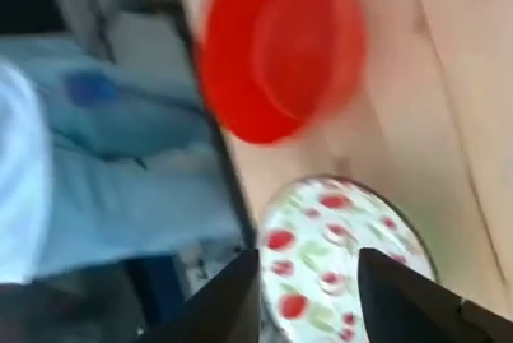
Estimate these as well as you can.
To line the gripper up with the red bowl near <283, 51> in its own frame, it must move 52 mm up.
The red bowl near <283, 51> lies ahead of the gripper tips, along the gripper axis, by 209 mm.
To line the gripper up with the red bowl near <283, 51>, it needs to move 9 mm to the left.
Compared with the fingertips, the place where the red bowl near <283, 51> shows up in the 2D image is higher.
